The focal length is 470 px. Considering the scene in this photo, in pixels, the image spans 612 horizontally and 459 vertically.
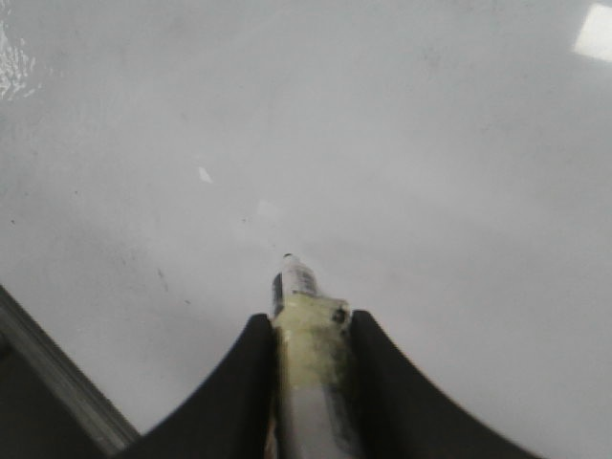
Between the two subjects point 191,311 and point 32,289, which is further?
point 32,289

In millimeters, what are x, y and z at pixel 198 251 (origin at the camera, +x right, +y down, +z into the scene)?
(-53, 15, 221)

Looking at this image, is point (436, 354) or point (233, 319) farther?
point (233, 319)

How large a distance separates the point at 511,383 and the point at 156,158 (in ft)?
0.609

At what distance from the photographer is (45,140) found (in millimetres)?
277

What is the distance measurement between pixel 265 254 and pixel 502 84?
4.51 inches

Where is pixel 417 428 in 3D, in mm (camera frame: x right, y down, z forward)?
(15, 29, 66)

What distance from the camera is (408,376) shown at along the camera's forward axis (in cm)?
8.3

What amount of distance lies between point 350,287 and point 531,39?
0.111 meters

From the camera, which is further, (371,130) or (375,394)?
(371,130)

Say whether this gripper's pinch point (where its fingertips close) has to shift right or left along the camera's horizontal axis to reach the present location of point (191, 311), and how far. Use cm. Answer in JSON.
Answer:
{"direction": "left", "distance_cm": 5.6}

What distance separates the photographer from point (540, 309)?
0.517ft

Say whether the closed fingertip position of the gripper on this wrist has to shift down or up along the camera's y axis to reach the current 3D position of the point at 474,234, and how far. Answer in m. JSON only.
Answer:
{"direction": "up", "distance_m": 0.026}

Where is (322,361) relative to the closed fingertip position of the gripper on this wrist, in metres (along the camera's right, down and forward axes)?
(0.002, -0.005, -0.030)

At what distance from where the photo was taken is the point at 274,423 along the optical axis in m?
0.069

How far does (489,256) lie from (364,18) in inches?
4.20

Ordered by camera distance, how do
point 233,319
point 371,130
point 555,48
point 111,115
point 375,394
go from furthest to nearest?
1. point 111,115
2. point 233,319
3. point 371,130
4. point 555,48
5. point 375,394

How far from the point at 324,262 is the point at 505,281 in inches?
2.69

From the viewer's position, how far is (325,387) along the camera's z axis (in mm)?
80

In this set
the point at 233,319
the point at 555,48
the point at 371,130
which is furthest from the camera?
the point at 233,319

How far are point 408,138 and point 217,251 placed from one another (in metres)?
0.100

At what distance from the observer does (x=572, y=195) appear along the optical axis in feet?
0.511

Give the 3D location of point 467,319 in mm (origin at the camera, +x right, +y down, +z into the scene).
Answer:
(56, 36, 167)

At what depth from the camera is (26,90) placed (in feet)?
0.950

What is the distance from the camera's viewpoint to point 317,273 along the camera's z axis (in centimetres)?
19.3

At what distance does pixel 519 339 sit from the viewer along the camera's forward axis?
16.0 centimetres

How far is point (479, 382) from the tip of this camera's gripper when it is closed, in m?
0.079
